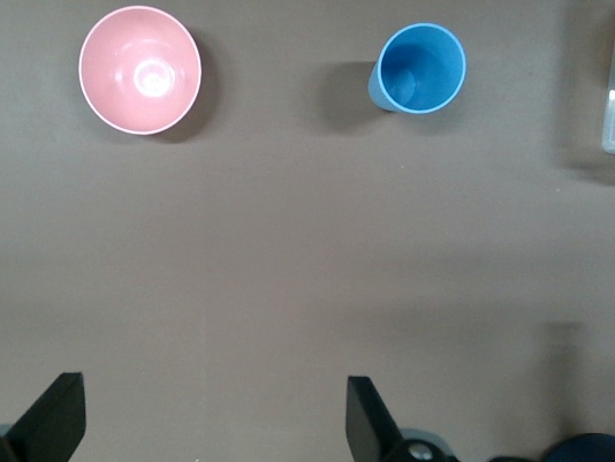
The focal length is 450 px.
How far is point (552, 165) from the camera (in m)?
0.525
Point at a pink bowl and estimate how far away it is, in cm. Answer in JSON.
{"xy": [139, 59], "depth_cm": 52.2}
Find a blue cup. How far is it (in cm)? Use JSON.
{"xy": [419, 72], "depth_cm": 49.9}
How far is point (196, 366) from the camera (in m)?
0.583
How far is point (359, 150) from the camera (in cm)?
53.4
